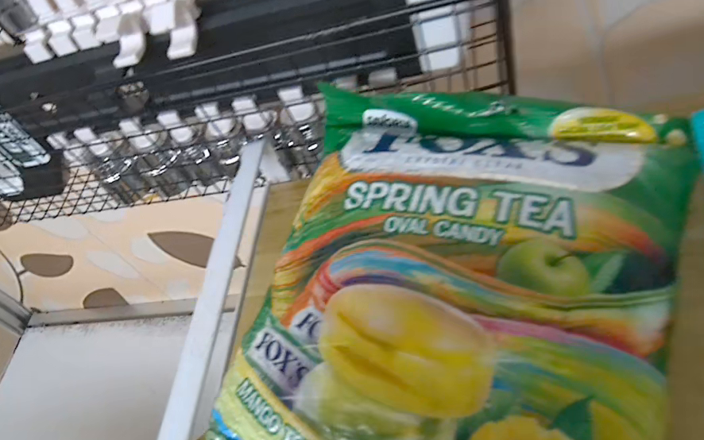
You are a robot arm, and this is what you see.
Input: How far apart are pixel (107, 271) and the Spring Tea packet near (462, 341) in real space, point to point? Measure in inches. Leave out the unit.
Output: 27.4
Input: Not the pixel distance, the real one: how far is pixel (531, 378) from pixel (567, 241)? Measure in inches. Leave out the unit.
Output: 1.5
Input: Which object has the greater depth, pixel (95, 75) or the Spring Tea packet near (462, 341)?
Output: pixel (95, 75)
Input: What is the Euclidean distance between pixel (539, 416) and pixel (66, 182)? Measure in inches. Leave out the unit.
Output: 12.1
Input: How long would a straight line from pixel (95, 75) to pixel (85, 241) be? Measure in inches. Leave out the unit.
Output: 19.1
